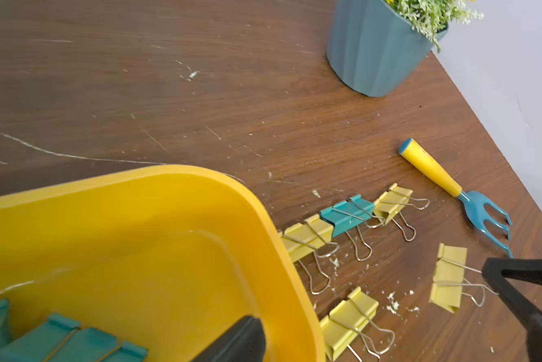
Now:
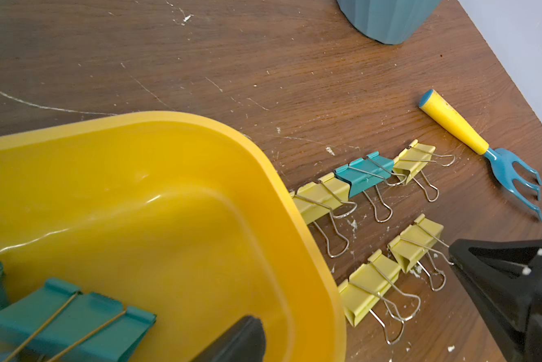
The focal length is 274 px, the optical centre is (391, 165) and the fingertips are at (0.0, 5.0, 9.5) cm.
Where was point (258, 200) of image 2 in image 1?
[250, 241]
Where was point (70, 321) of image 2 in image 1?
[69, 355]
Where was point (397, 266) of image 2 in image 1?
[375, 303]
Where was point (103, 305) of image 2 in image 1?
[100, 340]
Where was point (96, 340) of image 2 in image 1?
out of view
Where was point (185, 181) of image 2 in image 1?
[183, 222]
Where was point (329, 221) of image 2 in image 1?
[313, 260]
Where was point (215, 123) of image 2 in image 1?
[216, 174]
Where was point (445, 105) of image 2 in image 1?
[422, 152]
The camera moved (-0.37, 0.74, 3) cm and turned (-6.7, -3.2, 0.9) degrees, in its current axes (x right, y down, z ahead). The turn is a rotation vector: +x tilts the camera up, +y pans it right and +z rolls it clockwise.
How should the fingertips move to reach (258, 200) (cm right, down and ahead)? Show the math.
Match in image 1: (250, 241)
Lens distortion: small
With the camera's turn undone = (250, 241) rotated by (6.7, 3.2, -0.9) degrees = (273, 208)
Parallax in x = 273 − 258 = 15 px
Pixels from centre = 273 − 391 = -118 px
Depth = (focal length × move right − pixels from centre × move ahead) / parallax = (274 × (-0.37) − (-118) × 3) / 15 = (-101.38 − (-354)) / 15 = 252.62 / 15 = 16.8 cm
Right of the camera ≈ -8.2 cm
Down from the camera ≈ 2.0 cm
Offset = (right, down, depth) − fingertips = (-8.2, 2.0, 16.8) − (0.0, 5.0, 9.5) = (-8.2, -3.0, 7.3) cm
Between the fingers? no
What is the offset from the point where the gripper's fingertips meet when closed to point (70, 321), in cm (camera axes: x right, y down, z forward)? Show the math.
Match in image 1: (69, 355)
Lens distortion: small
With the camera's turn undone = (69, 355) rotated by (6.7, 3.2, -0.9) degrees = (125, 306)
Parallax in x = 125 − 70 = 55 px
Pixels from centre = 125 − 391 = -266 px
Depth = (focal length × move right − pixels from centre × move ahead) / parallax = (274 × (-0.37) − (-266) × 3) / 55 = (-101.38 − (-798)) / 55 = 696.62 / 55 = 12.7 cm
Right of the camera ≈ -15.0 cm
Down from the camera ≈ 6.7 cm
Offset = (right, down, depth) − fingertips = (-15.0, 6.7, 12.7) − (0.0, 5.0, 9.5) = (-15.0, 1.7, 3.2) cm
Between the fingers? no
